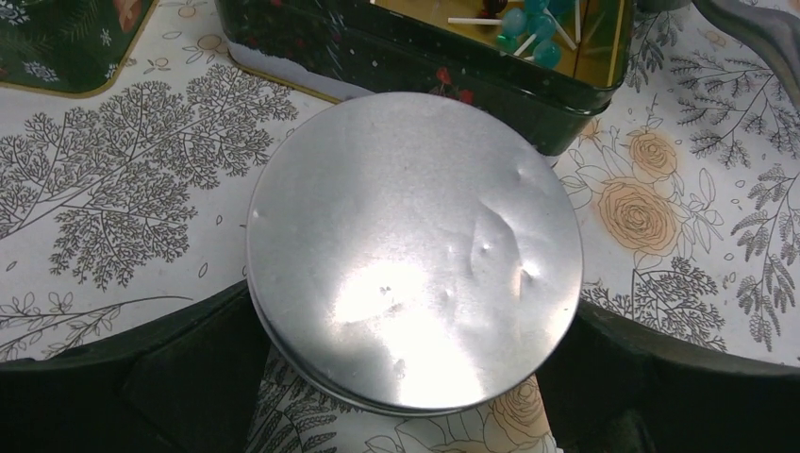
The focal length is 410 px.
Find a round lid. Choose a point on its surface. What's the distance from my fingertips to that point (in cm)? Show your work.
Where the fingertips would meet: at (396, 282), depth ≈ 14.9 cm
Round lid: at (415, 257), depth ≈ 9.3 cm
Ahead = object depth - fingertip depth = 9.3 - 14.9 = -5.6 cm
Right of the fingertips ≈ 0.5 cm
Down from the fingertips ≈ -1.3 cm
Straight-line distance = √(ahead² + right² + down²) = √((-5.6)² + 0.5² + (-1.3)²) = 5.8 cm
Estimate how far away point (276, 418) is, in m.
0.14
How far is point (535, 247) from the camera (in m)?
0.10
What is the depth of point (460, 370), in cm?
8.5
